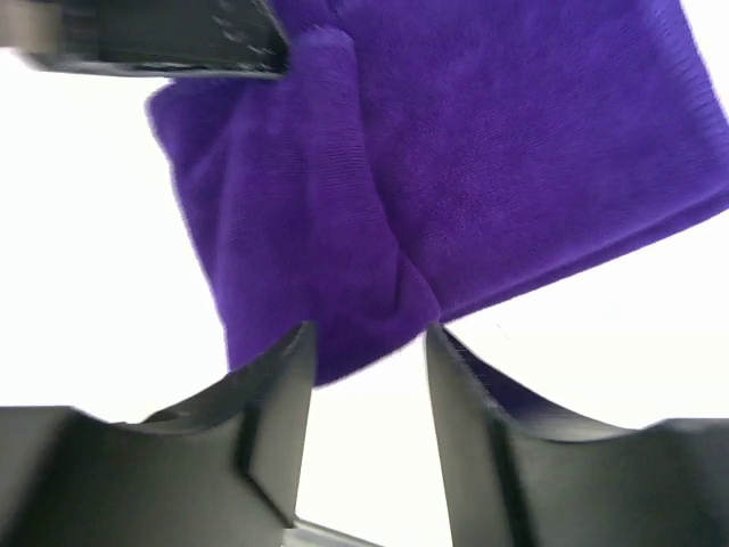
Out of point (342, 361) and point (509, 372), which is closer in?
a) point (509, 372)
b) point (342, 361)
b)
How much is the distance from point (403, 112) to point (506, 331)?
a) 68 millimeters
b) 106 millimeters
c) 166 millimeters
d) 261 millimeters
b)
How far off is point (115, 410) from point (293, 202)?
a) 169 millimeters
b) 350 millimeters
c) 726 millimeters
a)
